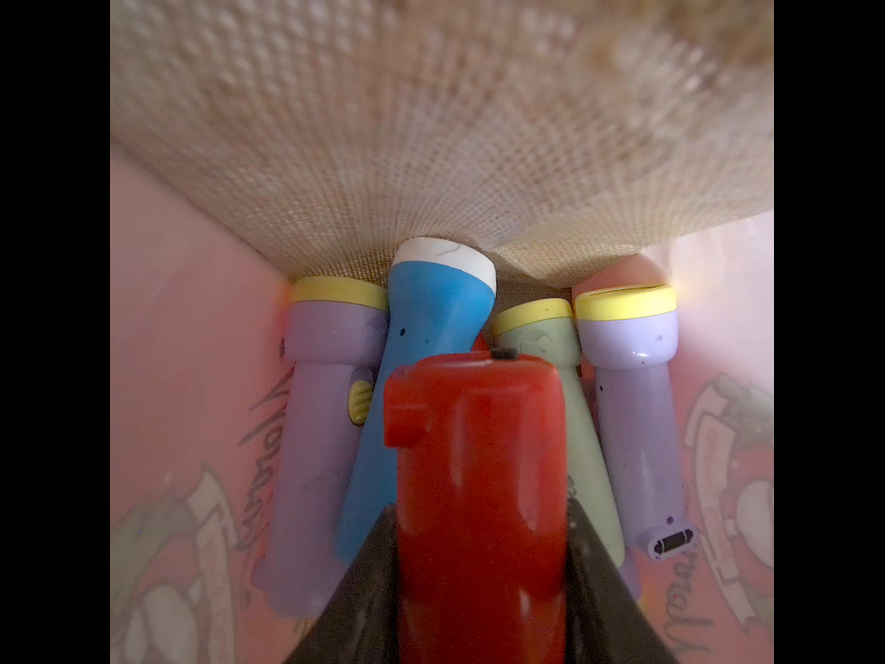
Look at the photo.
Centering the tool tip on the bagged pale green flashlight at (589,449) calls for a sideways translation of 0.054 metres to the right.
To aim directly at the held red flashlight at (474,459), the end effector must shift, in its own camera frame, up.
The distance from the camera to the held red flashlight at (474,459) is 0.064 metres.
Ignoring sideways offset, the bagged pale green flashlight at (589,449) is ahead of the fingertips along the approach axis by 0.066 metres.
